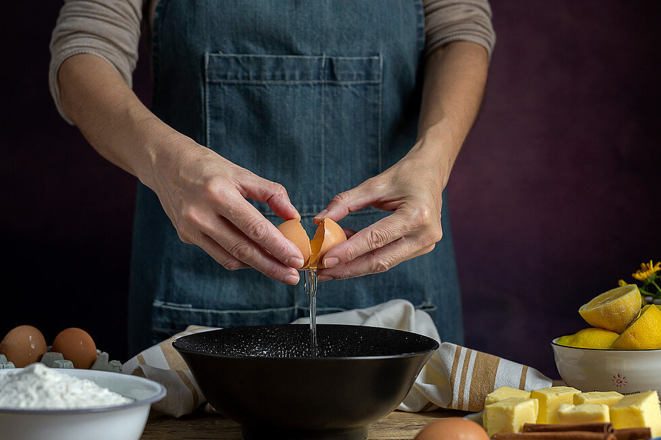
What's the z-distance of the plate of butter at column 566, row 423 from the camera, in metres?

I'd estimate 0.831 metres.

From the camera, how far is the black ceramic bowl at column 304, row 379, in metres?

0.832 metres from the camera.

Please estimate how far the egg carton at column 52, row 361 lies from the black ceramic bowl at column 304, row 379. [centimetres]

Estimated: 27.9 centimetres.

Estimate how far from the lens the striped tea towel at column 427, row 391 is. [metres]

Looks like 0.986 metres.

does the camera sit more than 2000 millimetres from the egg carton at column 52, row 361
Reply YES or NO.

NO

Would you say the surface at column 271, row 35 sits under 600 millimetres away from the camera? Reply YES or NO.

NO

